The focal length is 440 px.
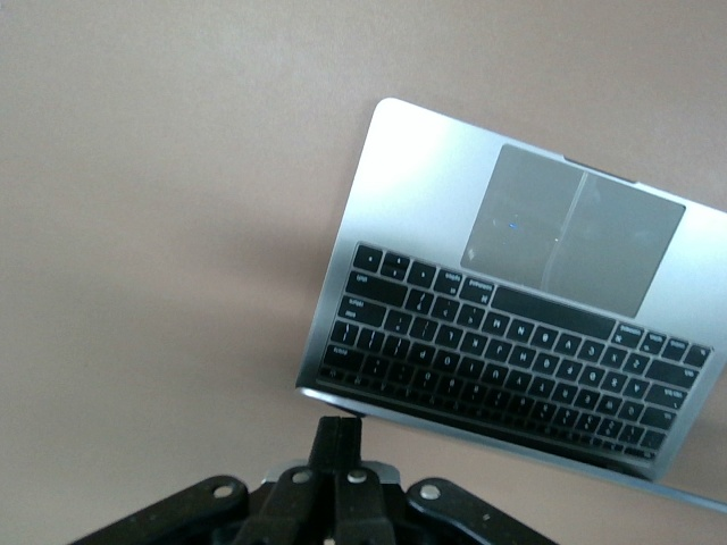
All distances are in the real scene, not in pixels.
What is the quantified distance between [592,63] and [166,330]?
333 millimetres

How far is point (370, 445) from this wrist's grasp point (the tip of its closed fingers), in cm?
18.4

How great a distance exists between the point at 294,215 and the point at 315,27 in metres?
0.11

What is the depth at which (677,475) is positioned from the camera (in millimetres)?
352

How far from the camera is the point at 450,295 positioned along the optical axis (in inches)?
11.89

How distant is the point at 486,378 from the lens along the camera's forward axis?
31.9 cm

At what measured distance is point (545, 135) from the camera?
28.5 cm

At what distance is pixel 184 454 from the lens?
33.2 centimetres

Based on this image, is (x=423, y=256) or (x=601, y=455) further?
(x=601, y=455)

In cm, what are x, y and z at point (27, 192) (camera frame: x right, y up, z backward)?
(-21.8, 5.5, -28.1)

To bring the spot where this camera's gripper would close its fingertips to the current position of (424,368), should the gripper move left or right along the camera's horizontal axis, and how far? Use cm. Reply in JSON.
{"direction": "right", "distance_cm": 5.1}

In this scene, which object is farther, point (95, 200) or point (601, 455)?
point (601, 455)

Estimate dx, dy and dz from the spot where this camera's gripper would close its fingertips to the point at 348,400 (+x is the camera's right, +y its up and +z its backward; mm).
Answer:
(-3, -27, -156)

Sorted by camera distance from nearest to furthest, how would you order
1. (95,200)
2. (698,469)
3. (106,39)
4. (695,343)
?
(106,39), (95,200), (695,343), (698,469)

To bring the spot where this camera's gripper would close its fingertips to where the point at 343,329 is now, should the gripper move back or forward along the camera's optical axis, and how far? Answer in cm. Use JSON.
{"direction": "forward", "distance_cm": 14.2}

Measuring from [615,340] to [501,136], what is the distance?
0.552ft

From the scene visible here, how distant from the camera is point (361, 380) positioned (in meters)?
0.32

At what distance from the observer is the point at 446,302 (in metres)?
0.30

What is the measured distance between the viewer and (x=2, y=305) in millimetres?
299

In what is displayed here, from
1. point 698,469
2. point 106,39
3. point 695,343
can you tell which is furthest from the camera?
point 698,469

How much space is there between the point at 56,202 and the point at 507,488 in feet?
1.27

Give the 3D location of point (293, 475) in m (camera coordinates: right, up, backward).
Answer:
(-0.020, -0.053, -0.118)

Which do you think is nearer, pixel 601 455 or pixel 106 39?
pixel 106 39

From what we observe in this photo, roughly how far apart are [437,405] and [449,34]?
25.0 centimetres

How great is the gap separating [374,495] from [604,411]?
28.9 centimetres

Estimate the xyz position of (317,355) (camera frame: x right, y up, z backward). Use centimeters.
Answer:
(-3.5, -5.5, -31.1)

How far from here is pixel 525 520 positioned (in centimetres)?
35.9
